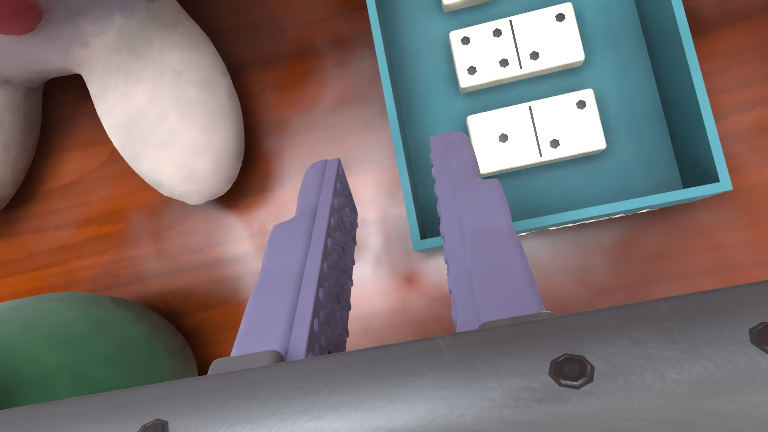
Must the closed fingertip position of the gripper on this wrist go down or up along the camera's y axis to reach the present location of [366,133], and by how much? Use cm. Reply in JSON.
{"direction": "up", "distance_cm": 2.3}

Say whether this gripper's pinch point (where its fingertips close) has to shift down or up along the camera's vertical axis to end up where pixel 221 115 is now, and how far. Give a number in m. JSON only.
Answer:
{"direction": "up", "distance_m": 0.026}

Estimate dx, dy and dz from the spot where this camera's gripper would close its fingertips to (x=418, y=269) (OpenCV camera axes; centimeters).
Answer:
(1.1, 3.3, 6.0)

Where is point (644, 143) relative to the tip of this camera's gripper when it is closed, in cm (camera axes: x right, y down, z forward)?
(9.6, -1.6, 4.8)

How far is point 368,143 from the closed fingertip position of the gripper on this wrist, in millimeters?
72

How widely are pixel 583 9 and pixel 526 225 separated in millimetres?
96

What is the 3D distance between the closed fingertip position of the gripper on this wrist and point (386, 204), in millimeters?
65

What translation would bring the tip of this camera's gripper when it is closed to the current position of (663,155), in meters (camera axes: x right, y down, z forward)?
(0.102, -0.011, 0.046)

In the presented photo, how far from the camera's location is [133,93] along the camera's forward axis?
0.609 ft

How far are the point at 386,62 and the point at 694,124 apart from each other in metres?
0.107

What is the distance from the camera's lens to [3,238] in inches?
9.64

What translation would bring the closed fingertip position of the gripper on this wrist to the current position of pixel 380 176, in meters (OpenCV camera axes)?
(-0.004, -0.005, 0.066)

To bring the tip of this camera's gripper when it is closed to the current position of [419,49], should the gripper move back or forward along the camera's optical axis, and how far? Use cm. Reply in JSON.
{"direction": "forward", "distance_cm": 6.6}

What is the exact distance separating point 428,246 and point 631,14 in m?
0.122

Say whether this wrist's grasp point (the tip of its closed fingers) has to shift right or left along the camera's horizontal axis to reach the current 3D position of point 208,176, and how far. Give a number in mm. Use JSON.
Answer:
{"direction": "left", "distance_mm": 67}

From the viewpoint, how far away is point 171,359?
7.24 inches

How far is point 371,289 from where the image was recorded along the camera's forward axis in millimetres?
214

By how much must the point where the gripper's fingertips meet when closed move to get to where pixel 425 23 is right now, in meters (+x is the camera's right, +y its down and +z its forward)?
(0.015, -0.068, 0.066)

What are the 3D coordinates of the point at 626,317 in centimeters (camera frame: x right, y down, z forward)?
(2.8, 1.2, 6.2)

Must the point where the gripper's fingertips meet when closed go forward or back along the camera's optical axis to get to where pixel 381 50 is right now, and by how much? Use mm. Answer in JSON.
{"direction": "forward", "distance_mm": 38}
